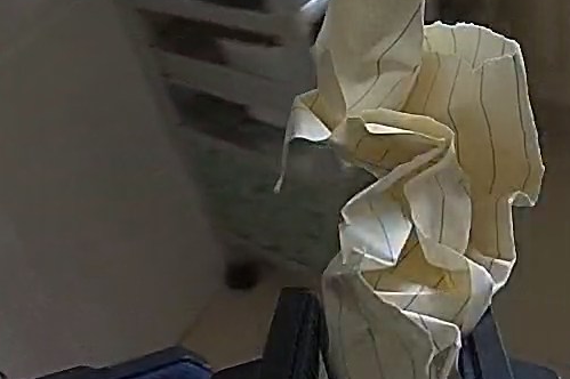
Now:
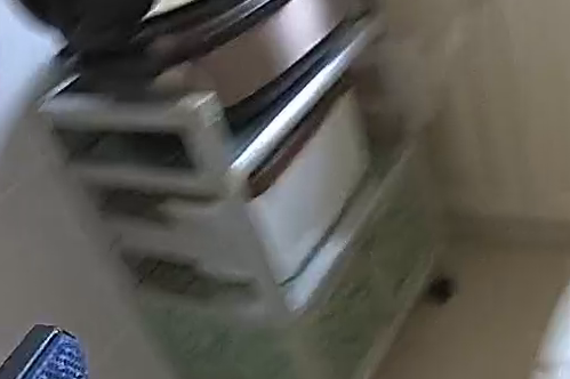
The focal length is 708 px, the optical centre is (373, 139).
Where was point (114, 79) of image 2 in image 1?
out of view
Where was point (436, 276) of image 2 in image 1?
hidden
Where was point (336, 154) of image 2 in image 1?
hidden
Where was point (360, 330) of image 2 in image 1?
hidden
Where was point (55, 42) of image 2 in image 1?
out of view
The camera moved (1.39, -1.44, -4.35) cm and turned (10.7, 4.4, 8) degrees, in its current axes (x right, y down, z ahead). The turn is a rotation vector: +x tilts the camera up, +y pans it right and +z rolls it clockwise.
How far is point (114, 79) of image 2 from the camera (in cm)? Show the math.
In image 1: out of view, so can't triangulate
Estimated depth ≈ 80.3 cm
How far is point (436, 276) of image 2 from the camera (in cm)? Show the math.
In image 1: hidden, so can't triangulate
Estimated depth ≈ 141.3 cm
